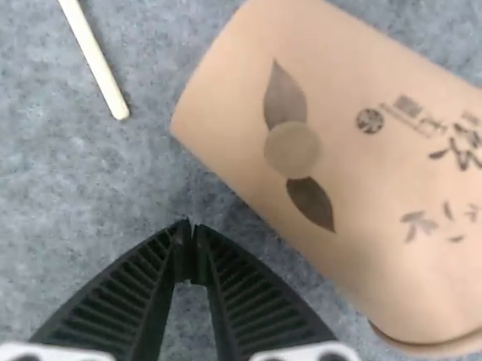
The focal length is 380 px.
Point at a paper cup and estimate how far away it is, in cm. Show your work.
Pixel: (339, 163)
Edge pixels: (293, 247), (457, 77)
Size in pixels = √((457 - 293)² + (247 - 77)²) = 236 px
Physical size ≈ 5.7 cm
Distance from the camera = focal length × physical size / size in pixels = 380 × 5.7 / 236 = 9.2 cm
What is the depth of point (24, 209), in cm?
12.7
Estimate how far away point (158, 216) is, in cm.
13.3
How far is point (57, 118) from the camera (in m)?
0.130
